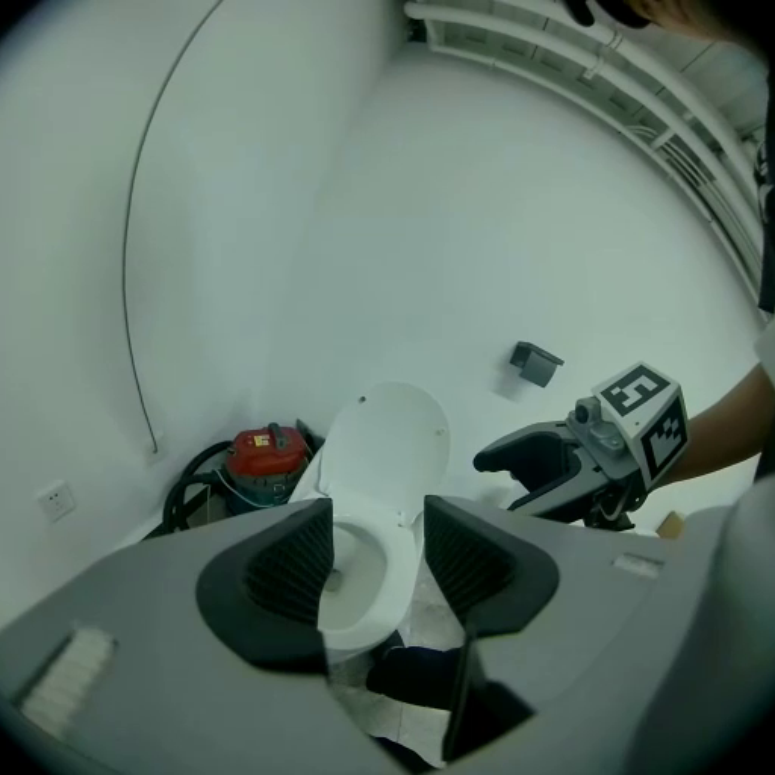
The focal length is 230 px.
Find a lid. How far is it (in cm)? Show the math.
Position in the image: (386, 448)
Edges: (333, 425), (446, 468)
Span in the image = sqrt((446 - 333)**2 + (468 - 425)**2) = 121 px
Physical span ~ 35.9 cm
Distance from the camera = focal length * physical span / span in the image = 230 * 35.9 / 121 = 68.2 cm
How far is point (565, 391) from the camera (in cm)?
87.9
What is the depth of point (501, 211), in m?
0.736
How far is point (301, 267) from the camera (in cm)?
89.9
